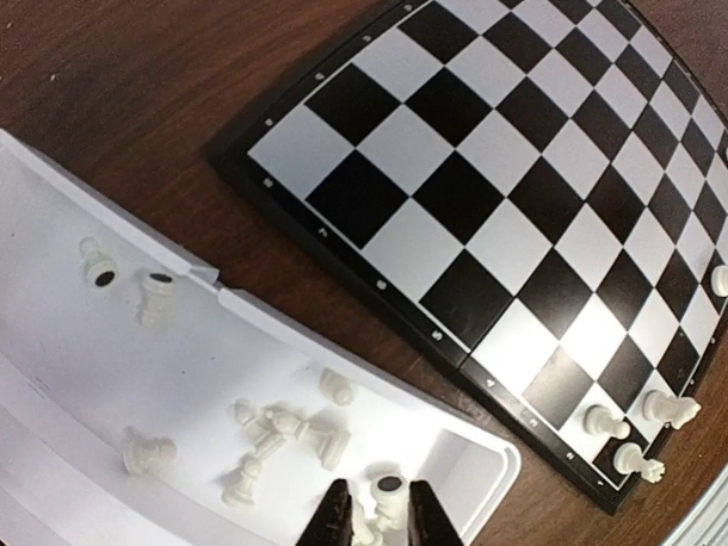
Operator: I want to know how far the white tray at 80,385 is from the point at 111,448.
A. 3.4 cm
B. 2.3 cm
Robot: A
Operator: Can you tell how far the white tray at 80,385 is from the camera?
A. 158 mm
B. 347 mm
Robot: A
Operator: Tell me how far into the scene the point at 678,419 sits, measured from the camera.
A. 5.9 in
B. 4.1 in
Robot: A
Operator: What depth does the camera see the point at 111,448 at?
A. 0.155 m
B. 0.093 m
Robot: A
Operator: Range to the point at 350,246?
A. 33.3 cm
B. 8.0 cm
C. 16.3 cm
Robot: C
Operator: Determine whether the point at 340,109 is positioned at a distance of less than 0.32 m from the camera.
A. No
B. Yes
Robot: B
